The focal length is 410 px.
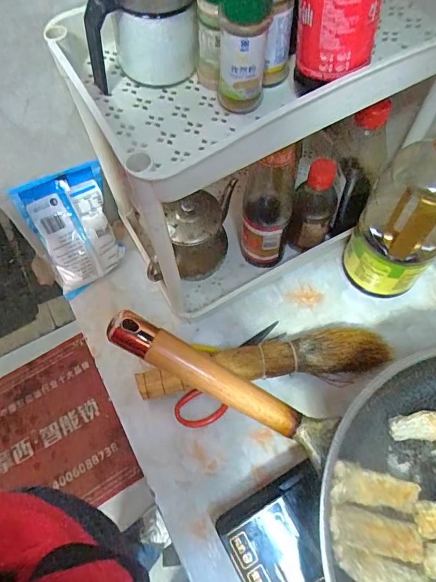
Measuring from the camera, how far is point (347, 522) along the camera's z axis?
0.35 meters

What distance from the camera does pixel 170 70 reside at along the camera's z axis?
0.37m

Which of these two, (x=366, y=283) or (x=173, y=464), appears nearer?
(x=173, y=464)

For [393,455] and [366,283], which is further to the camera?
[366,283]

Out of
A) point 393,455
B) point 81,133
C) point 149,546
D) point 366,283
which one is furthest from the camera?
point 149,546

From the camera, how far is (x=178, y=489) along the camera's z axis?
470 millimetres

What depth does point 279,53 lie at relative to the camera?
1.127 ft

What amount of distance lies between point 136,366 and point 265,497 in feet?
0.72

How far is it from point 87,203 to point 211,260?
0.19m

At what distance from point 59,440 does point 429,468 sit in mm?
1049

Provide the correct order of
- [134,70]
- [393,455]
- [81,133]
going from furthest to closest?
[81,133] → [393,455] → [134,70]

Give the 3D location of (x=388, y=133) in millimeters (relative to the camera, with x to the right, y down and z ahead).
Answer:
(216, -200, 518)

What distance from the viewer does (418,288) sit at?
21.97 inches

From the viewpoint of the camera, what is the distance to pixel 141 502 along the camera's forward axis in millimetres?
1074

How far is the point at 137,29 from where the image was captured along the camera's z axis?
33.5 centimetres

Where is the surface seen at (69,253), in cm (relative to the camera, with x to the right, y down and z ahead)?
(-20.2, -5.0, 54.5)

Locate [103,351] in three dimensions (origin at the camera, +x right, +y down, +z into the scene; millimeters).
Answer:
(-153, 80, 539)

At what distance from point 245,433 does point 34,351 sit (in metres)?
1.05

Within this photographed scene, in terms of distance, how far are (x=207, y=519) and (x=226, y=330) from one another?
0.22 metres

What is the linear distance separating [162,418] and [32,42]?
1.400 feet

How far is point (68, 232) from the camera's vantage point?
1.780 ft

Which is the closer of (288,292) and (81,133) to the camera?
(81,133)

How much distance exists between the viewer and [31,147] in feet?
1.53
